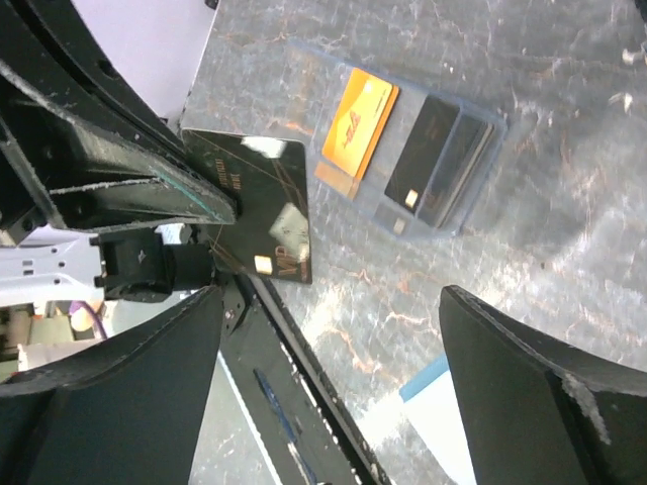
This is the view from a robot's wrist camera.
Operator: After rotating the image a quarter turn to the left, would the black card at pixel (255,166) sit above or below the orange-gold card at pixel (370,93)?
Robot: Below.
Operator: If this photo were flipped horizontally, left to right, would the orange-gold card at pixel (370,93) be on the left or right side of the black card at pixel (255,166)?
Robot: Left.
Operator: A gripper starting at the camera moves straight at a fixed speed. Which of the orange-gold card at pixel (370,93) or the black card at pixel (255,166) takes less time to reach?
Robot: The black card.
